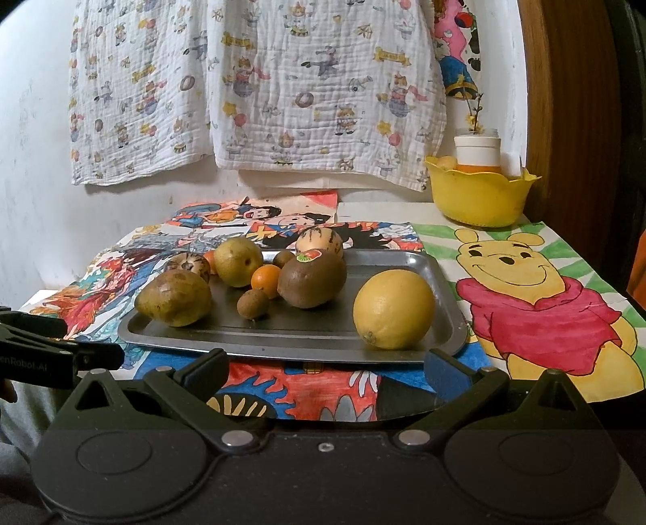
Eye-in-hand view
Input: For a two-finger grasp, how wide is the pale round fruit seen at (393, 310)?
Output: roughly 0.055 metres
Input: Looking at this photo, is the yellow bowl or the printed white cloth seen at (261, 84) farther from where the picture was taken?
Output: The printed white cloth is more distant.
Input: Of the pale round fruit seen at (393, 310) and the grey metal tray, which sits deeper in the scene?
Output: Looks like the grey metal tray.
